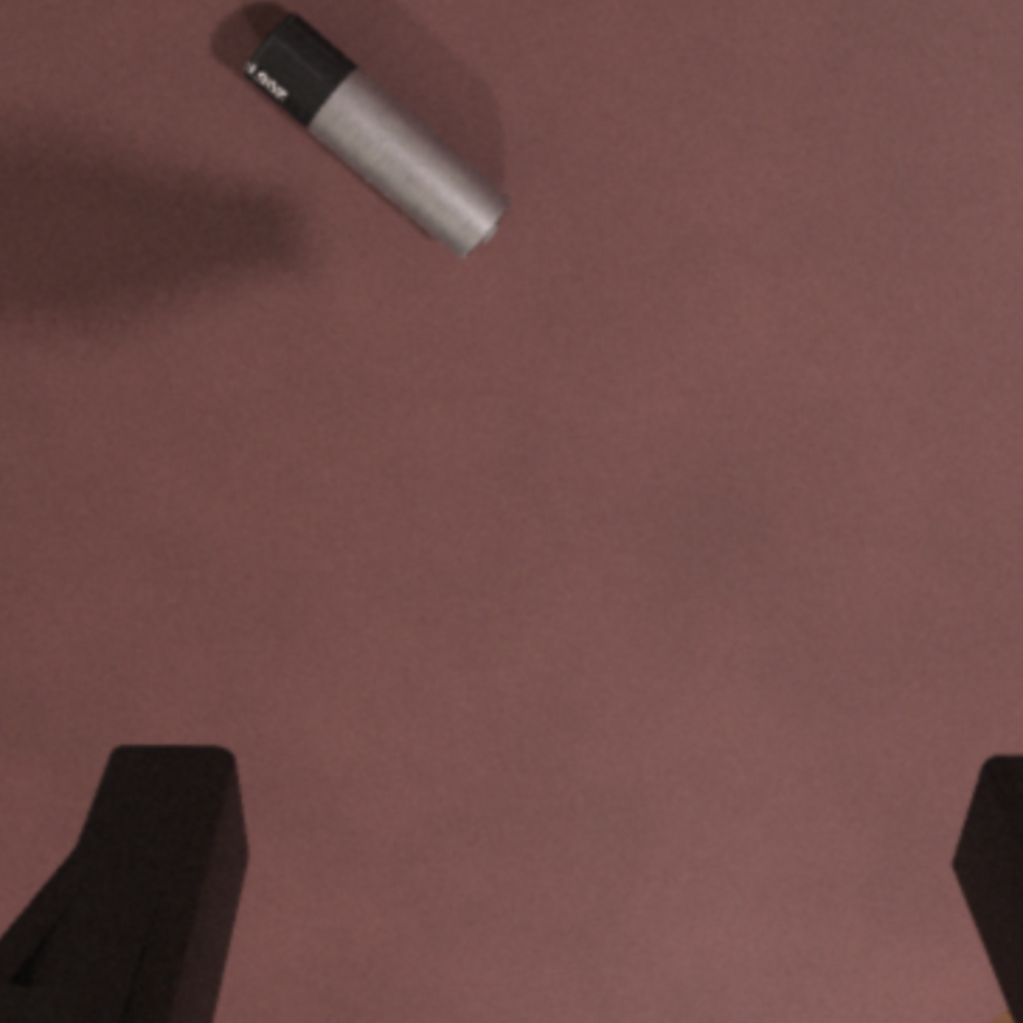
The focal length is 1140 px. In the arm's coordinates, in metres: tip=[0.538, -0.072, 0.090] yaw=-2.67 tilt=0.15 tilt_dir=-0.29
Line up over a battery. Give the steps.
Battery: pixel (378, 136)
Going straight down, the gripper lands at: (620, 298)
Offset right in the picture ≈ -0.043 m
Offset up in the picture ≈ 0.032 m
Picture right, in the arm's axes = (cos(yaw), sin(yaw)) = (cos(-2.67), sin(-2.67)) = (-0.891, -0.454)
Picture up, in the arm's axes = (-sin(yaw), cos(yaw)) = (0.454, -0.891)
Move = offset right × picture right + offset up × picture up = -0.043 × (-0.891, -0.454) + 0.032 × (0.454, -0.891) = (0.053, -0.009) m
New position = tip + move = (0.538, -0.072) + (0.053, -0.009) = (0.591, -0.081) m
Distance to move = √(0.053² + (-0.009)²) = 0.054 m
Already lined up (within 0.02 m)? 0.054 ≥ 0.02, so no
